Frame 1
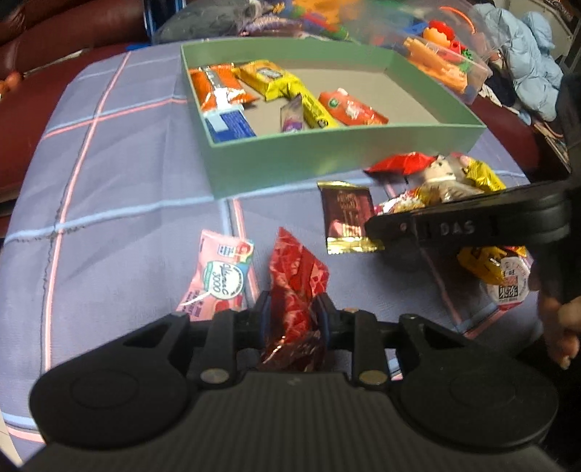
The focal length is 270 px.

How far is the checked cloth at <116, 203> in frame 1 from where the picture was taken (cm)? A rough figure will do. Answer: approximately 19 cm
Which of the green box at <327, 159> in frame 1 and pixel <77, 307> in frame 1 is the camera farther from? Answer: the green box at <327, 159> in frame 1
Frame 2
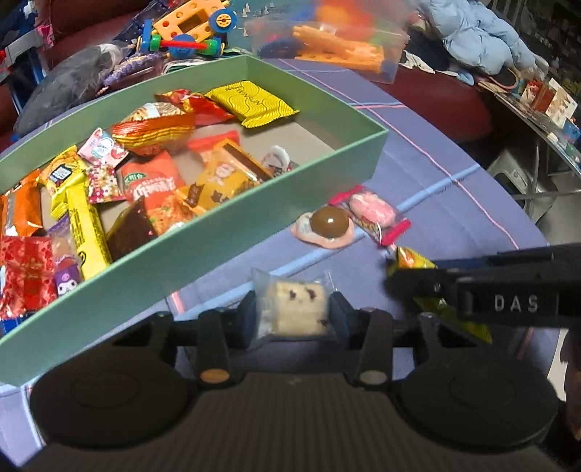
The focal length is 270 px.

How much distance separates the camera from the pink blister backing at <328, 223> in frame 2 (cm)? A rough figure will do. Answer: approximately 20 cm
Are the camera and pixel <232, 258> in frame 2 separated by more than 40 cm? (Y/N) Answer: N
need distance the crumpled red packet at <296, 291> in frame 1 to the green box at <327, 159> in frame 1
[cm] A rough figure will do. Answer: approximately 13 cm
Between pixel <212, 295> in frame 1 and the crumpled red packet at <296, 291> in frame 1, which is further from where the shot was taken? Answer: pixel <212, 295> in frame 1
